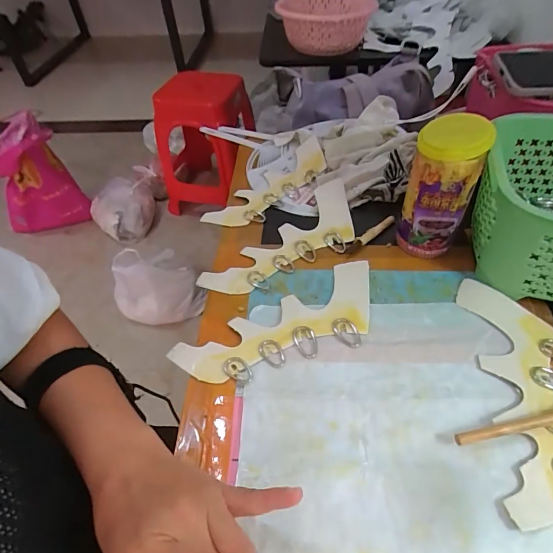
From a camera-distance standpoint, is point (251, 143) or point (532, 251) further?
point (251, 143)

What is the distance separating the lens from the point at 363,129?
51.5 cm

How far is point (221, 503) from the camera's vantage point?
216 mm

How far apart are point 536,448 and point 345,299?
20.1cm

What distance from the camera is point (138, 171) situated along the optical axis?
1768mm

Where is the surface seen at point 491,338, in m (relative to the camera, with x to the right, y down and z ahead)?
(0.204, 0.060, 0.348)

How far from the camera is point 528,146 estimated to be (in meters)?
0.419

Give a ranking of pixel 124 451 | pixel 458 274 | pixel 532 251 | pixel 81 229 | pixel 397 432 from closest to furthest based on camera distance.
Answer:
pixel 124 451 → pixel 397 432 → pixel 532 251 → pixel 458 274 → pixel 81 229

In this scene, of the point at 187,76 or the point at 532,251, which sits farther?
the point at 187,76

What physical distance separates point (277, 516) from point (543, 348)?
0.905ft

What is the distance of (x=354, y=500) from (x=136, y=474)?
150 mm

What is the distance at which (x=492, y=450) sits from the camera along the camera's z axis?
0.276 meters

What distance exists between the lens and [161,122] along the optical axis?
61.18 inches

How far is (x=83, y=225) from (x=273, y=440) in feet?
5.528

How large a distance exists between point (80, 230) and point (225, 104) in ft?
2.800

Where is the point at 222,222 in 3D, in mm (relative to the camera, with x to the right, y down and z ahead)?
(-68, -68, 489)

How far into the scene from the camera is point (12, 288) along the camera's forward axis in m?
0.310

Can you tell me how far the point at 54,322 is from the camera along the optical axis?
0.335 m

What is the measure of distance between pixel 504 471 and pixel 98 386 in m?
0.315

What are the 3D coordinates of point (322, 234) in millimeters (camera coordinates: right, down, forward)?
(56, -50, 461)

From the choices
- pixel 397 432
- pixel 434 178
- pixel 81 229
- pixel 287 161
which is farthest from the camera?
pixel 81 229

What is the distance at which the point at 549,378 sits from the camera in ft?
1.030

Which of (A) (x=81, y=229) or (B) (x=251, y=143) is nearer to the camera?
(B) (x=251, y=143)
